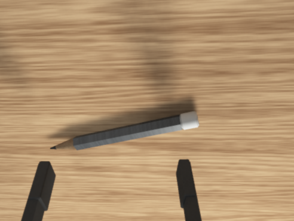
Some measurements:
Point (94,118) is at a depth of 15.0cm.
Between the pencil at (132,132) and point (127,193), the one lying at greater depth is point (127,193).
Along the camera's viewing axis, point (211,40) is 11.5cm out.
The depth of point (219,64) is 12.4cm.
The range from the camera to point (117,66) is 12.5cm.
